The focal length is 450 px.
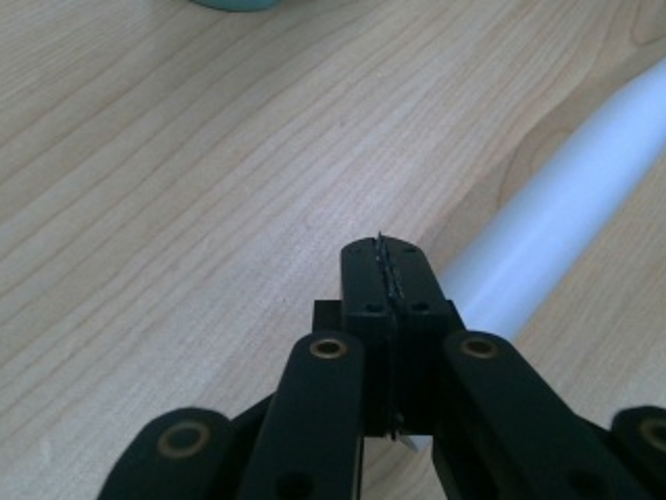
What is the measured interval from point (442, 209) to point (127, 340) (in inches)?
3.89

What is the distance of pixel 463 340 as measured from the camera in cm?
7.4

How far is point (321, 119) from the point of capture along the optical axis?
14.8 cm

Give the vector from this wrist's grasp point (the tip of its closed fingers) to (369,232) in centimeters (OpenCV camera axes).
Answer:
(0.1, -1.2, 2.4)

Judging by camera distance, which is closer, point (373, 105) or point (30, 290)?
point (30, 290)

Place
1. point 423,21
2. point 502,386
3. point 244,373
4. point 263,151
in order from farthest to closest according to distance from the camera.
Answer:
1. point 423,21
2. point 263,151
3. point 244,373
4. point 502,386

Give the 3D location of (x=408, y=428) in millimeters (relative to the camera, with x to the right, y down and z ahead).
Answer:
(13, 32, 80)

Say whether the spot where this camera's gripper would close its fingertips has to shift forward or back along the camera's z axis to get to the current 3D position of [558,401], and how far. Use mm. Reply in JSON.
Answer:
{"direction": "back", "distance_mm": 53}

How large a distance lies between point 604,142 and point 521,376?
0.098 metres

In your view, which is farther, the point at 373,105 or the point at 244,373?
the point at 373,105

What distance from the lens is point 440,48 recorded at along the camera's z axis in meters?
0.162

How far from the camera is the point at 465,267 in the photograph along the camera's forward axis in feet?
0.340

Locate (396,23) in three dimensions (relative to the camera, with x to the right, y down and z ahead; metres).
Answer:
(0.023, -0.082, 0.164)

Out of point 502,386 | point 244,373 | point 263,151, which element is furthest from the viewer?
point 263,151

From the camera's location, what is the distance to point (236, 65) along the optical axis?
15.1cm

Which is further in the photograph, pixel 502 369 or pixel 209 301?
pixel 209 301

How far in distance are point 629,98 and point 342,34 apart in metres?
0.096

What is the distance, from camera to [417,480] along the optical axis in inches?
4.50

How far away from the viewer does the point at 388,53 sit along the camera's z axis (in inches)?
6.26

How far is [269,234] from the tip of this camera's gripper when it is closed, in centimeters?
3.7

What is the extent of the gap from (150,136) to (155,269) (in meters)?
0.044

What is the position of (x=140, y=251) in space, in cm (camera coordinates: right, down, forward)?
(-5.5, 0.0, 12.8)

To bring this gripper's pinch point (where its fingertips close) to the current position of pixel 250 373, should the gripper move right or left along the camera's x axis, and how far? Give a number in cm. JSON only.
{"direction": "left", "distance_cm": 3.2}

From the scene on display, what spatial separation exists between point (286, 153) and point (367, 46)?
5.2 centimetres

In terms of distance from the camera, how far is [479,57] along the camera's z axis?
0.533 ft

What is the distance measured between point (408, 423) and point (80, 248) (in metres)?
0.102

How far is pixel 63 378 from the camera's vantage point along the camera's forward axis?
11.5 centimetres
